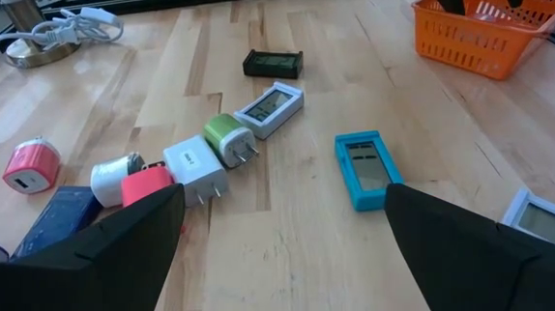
Projected onto the approach axis, the distance from the fingertips to the dark grey box located at <274, 62> comes to 25.5 cm.
Aligning the TCP with the pink block located at <25, 164> requires a shift to the left.
The lateral offset of the green plug located at <227, 141> from the gripper fingertips is 3.4 cm to the left.
